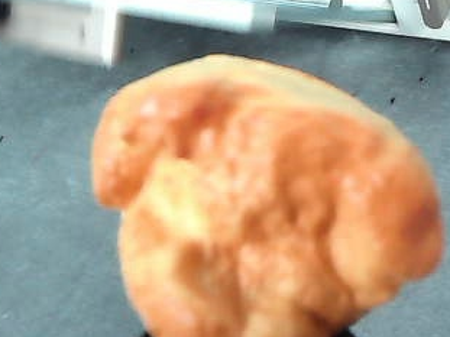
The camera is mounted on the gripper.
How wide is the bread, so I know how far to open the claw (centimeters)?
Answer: Looks like 4.4 centimetres.
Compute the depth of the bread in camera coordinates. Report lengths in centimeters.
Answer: Roughly 8.0 centimetres.
